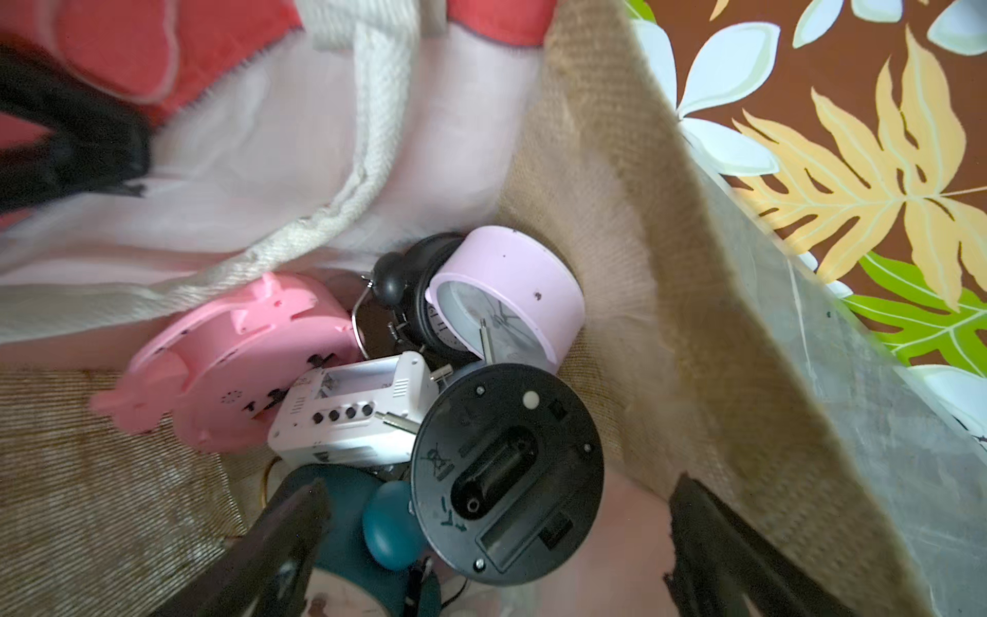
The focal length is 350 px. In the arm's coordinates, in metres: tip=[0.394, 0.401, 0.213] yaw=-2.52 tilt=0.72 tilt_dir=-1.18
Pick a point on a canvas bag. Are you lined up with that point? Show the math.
Canvas bag: at (601, 228)
Where the gripper would land if lowered vertically: (467, 466)
Gap right in the picture ≈ 0.040 m
Gap up in the picture ≈ 0.081 m
Picture right, in the arm's axes = (cos(yaw), sin(yaw)) = (cos(-2.52), sin(-2.52)) = (-0.813, -0.582)
Picture up, in the arm's axes = (-sin(yaw), cos(yaw)) = (0.582, -0.813)
Move = gap right * picture right + gap up * picture up = 0.040 * (-0.813, -0.582) + 0.081 * (0.582, -0.813) = (0.015, -0.089) m
Goal = tip + move = (0.394, 0.401) + (0.015, -0.089) = (0.409, 0.312) m
Distance to move = sqrt(0.015^2 + (-0.089)^2) = 0.090 m
Lined up (within 0.02 m)? 0.090 >= 0.02, so no
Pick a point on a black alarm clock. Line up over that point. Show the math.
Black alarm clock: at (402, 273)
Where the gripper would land if lowered vertically: (467, 466)
Gap right in the picture ≈ -0.035 m
Gap up in the picture ≈ 0.093 m
Picture right, in the arm's axes = (cos(yaw), sin(yaw)) = (cos(-2.52), sin(-2.52)) = (-0.813, -0.582)
Picture up, in the arm's axes = (-sin(yaw), cos(yaw)) = (0.582, -0.813)
Move = gap right * picture right + gap up * picture up = -0.035 * (-0.813, -0.582) + 0.093 * (0.582, -0.813) = (0.083, -0.055) m
Goal = tip + move = (0.394, 0.401) + (0.083, -0.055) = (0.477, 0.346) m
Distance to move = sqrt(0.083^2 + (-0.055)^2) = 0.100 m
Lined up before moving (within 0.02 m)? 0.100 >= 0.02, so no
